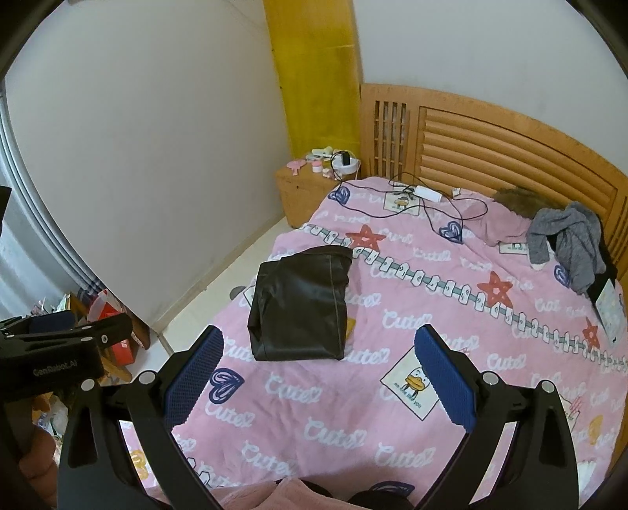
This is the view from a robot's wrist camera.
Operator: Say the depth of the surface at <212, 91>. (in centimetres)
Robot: approximately 97.0 cm
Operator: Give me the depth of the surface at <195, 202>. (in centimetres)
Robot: approximately 121.6 cm
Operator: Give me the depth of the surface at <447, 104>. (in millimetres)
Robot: approximately 838 mm
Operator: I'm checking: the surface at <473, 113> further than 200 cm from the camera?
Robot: no
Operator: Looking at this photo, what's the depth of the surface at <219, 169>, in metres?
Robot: approximately 1.246 m
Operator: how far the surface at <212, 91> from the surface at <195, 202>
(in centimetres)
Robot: approximately 62.6 cm
